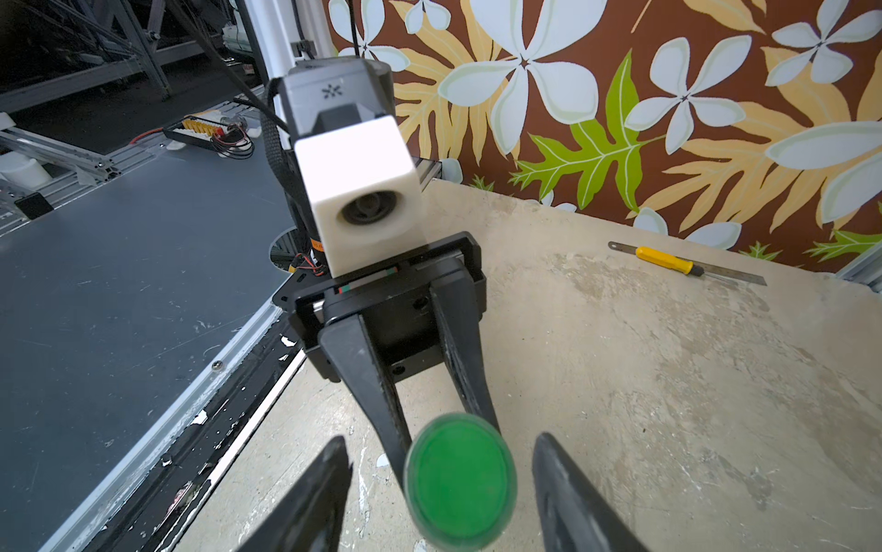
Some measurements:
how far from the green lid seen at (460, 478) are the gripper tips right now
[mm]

9 mm

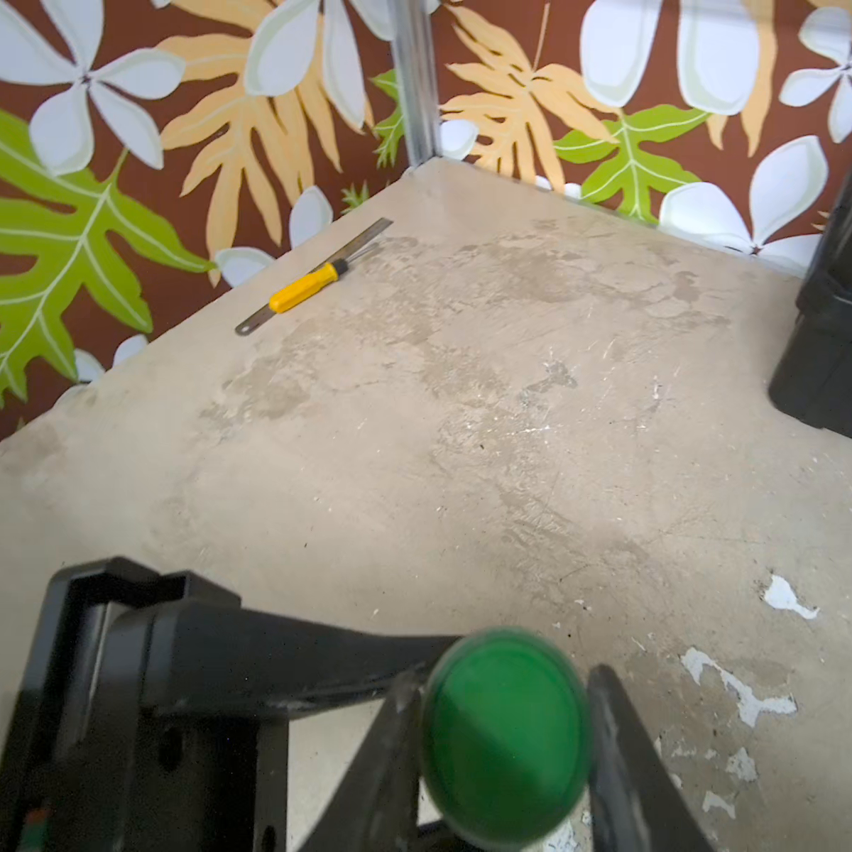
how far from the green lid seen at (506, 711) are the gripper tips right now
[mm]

8 mm

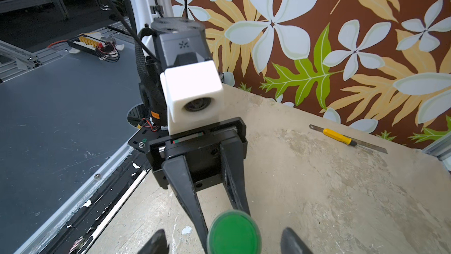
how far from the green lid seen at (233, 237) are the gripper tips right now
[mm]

12 mm

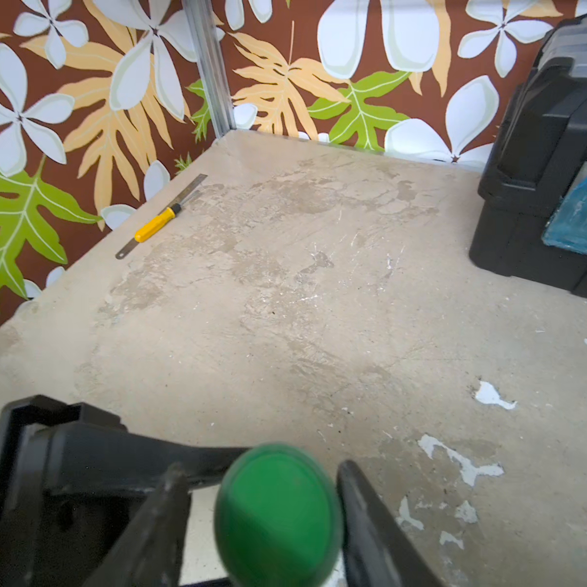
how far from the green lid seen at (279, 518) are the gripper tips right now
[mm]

13 mm

